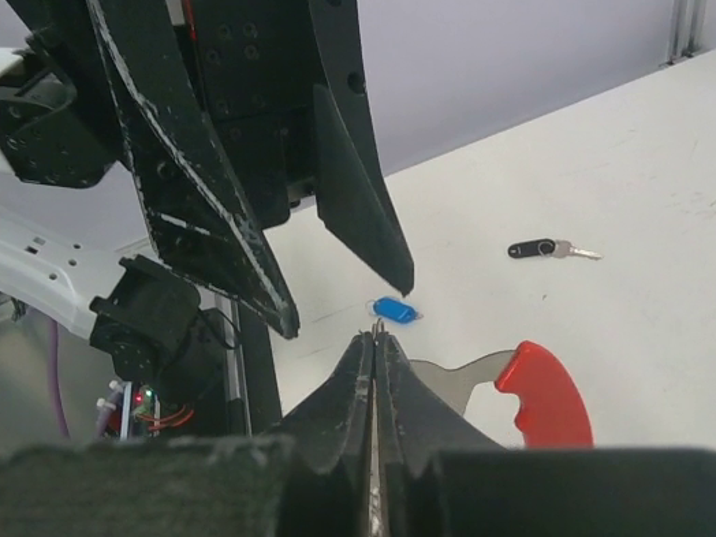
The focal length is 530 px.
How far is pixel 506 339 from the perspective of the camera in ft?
1.574

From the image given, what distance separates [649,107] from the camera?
0.667 meters

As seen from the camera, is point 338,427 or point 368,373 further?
point 368,373

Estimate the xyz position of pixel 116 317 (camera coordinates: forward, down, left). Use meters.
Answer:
(0.422, 0.039, 0.189)

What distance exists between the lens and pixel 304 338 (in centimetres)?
55.2

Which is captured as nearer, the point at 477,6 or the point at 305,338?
the point at 305,338

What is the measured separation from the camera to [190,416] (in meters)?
0.508

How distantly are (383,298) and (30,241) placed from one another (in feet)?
1.028

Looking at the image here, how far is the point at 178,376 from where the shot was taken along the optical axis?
491mm

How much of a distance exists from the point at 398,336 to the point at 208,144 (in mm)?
371

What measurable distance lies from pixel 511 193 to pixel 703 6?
1.384 ft

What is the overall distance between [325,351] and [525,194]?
29.5cm

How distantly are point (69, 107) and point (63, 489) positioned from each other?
261mm

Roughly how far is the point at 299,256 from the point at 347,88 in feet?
1.505

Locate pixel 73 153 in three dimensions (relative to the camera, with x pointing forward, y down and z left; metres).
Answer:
(0.269, -0.057, 0.141)

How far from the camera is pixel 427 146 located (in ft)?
2.645

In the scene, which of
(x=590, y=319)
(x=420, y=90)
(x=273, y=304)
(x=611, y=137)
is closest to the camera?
(x=273, y=304)

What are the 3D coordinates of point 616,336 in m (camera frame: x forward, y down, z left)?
(0.447, 0.059, -0.223)

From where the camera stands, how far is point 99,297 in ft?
1.391

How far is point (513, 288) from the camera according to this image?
0.520 meters

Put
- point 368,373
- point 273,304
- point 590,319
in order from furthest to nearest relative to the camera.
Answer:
point 590,319 > point 273,304 > point 368,373

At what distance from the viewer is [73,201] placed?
0.729m

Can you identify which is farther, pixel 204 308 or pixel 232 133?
pixel 204 308
